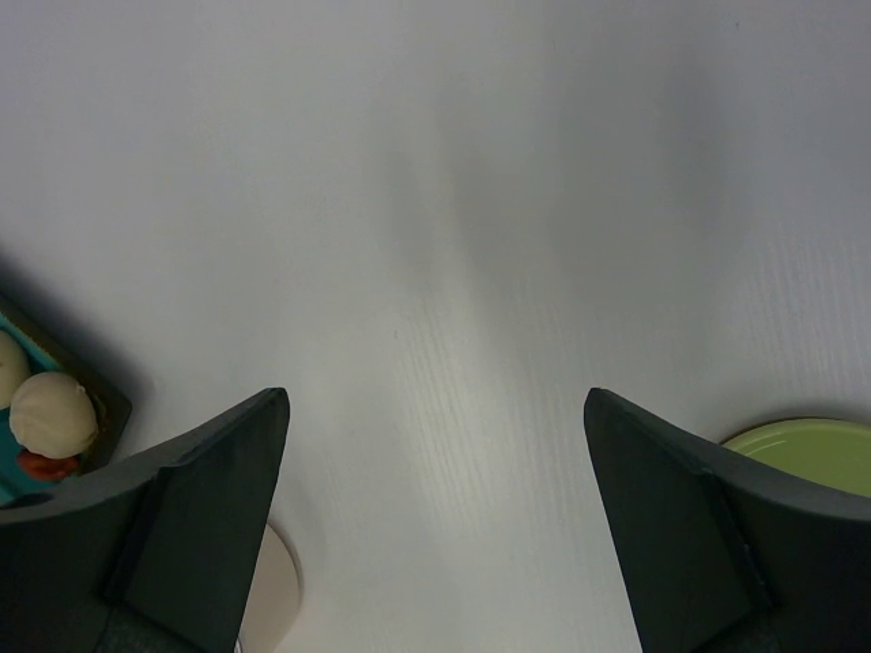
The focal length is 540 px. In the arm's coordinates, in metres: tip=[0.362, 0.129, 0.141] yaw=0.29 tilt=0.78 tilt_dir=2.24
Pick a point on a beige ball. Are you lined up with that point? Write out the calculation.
Beige ball: at (52, 418)
Spot straight below the gripper: (524, 332)
Gap right in the image ≈ -0.288 m
Gap up in the image ≈ -0.062 m
Image right, in the arm's axes = (cos(yaw), sin(yaw)) = (cos(0.29), sin(0.29)) = (0.958, 0.286)
Image up, in the arm's axes = (-sin(yaw), cos(yaw)) = (-0.286, 0.958)
Move = gap right × image right + gap up × image up = -0.288 × (0.958, 0.286) + (-0.062) × (-0.286, 0.958) = (-0.258, -0.142) m
New position = tip + move = (0.362, 0.129) + (-0.258, -0.142) = (0.104, -0.013) m
Distance to move = √((-0.258)² + (-0.142)²) = 0.294 m
Lined up (within 0.02 m)? 0.294 ≥ 0.02, so no
